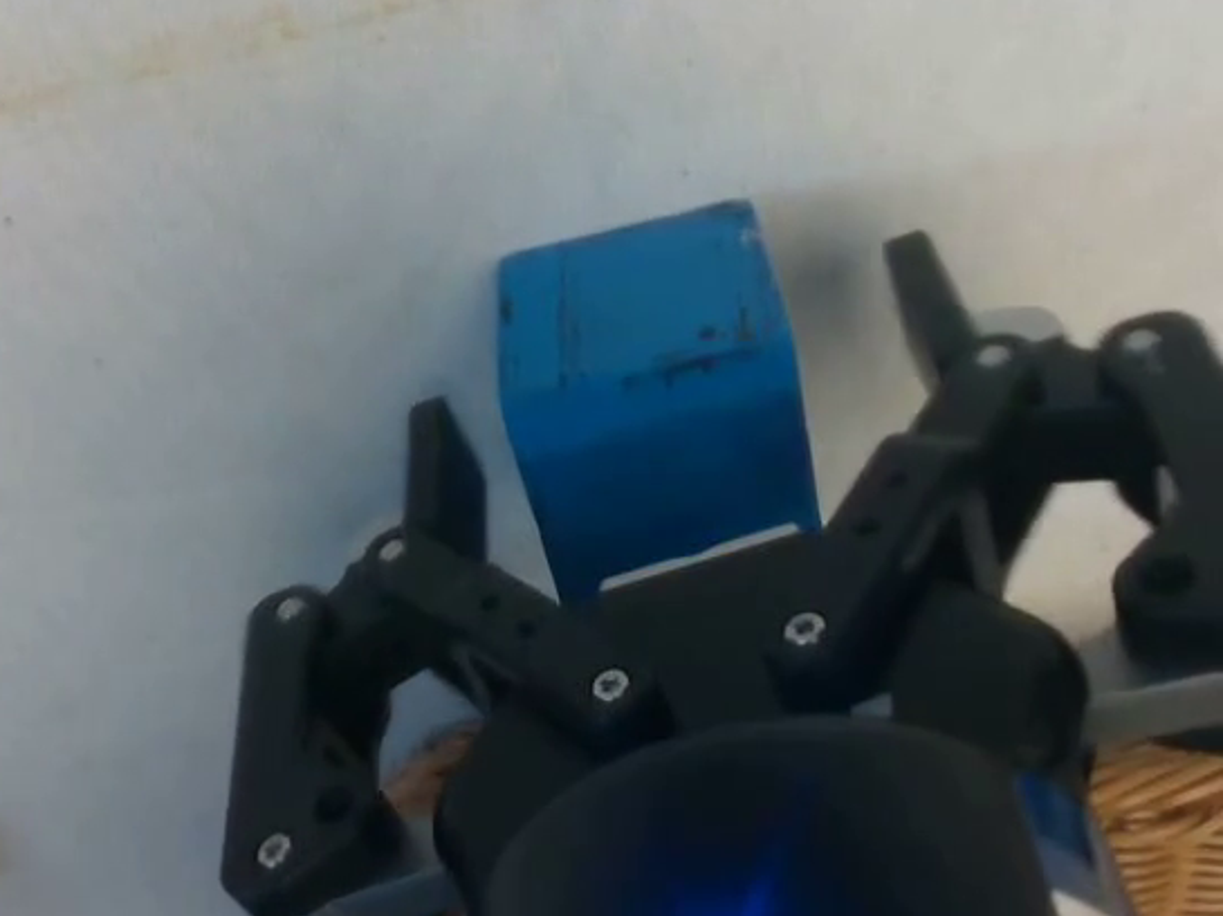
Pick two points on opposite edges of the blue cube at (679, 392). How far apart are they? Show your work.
True span ≈ 4.7 cm
Edge pixels: (507, 435), (797, 363)
Apparent span = √((797 − 507)² + (435 − 363)²) = 299 px
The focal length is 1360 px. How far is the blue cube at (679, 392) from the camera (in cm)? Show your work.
Depth = focal length × true span ÷ apparent span = 1360 × 4.7 ÷ 299 = 21.4 cm
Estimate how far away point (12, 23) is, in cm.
23.3
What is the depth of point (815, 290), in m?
0.265
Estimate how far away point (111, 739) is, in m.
0.343
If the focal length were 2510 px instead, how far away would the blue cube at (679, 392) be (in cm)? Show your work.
Depth = focal length × true span ÷ apparent span = 2510 × 4.7 ÷ 299 = 39.5 cm
